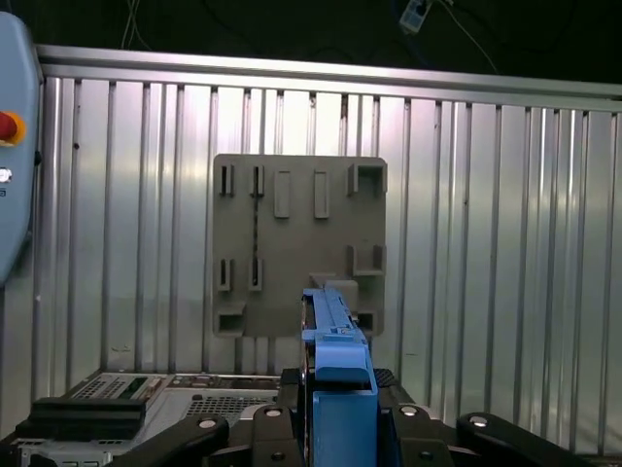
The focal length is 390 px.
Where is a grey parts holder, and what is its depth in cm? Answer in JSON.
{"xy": [298, 219], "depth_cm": 46.3}
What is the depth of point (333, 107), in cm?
47.6
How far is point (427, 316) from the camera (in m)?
0.487
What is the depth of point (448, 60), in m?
1.341
